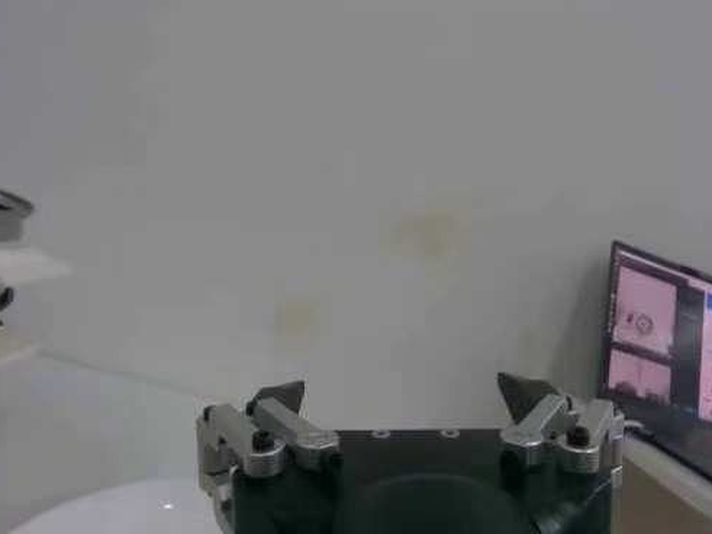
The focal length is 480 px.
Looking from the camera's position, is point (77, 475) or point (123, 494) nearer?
point (123, 494)

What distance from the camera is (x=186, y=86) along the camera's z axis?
67.4 centimetres

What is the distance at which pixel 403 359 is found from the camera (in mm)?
739

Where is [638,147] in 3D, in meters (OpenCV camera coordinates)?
(0.472, -0.199, 0.770)

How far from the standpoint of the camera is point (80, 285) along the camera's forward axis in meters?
0.67

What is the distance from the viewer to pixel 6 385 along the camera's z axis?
0.55m

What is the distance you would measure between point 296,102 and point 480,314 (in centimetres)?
42.5

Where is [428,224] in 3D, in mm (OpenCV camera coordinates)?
(113, -66, 733)

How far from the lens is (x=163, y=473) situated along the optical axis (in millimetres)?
469

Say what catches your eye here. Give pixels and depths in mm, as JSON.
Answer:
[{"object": "laptop", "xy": [698, 356], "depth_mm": 709}]

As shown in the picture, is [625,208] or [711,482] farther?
[625,208]

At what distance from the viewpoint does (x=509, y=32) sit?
731 millimetres

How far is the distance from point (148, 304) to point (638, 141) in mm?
809

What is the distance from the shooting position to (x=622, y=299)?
2.305 ft

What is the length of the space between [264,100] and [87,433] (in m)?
0.47

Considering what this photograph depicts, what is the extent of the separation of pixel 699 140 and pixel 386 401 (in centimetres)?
68.9

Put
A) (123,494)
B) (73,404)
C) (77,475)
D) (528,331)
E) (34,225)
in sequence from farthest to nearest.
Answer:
1. (528,331)
2. (34,225)
3. (73,404)
4. (77,475)
5. (123,494)

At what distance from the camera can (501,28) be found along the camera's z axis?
72.9 cm
